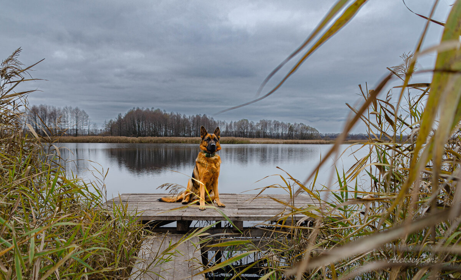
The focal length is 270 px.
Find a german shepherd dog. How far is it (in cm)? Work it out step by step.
Location: (203, 173)
Opposite edges: (200, 209), (217, 127)
Size in pixels = √((217 − 200)² + (209 − 127)²) = 84 px
True size ≈ 88.0 cm
Distance = focal length × true size ÷ size in pixels = 270 × 88.0 ÷ 84 = 282.9 cm
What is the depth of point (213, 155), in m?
2.866
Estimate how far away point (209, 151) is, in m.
2.824
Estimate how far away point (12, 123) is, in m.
1.649
